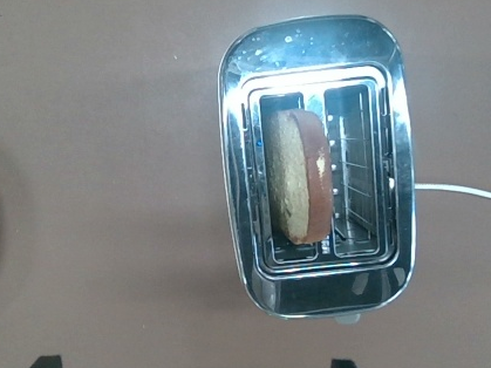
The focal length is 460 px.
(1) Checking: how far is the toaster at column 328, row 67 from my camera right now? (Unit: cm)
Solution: 35.7 cm.
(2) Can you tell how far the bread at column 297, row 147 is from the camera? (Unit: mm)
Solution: 333 mm.
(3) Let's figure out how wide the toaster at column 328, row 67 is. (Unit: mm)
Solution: 155 mm.
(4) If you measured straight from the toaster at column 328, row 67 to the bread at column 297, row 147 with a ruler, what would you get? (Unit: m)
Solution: 0.076 m.
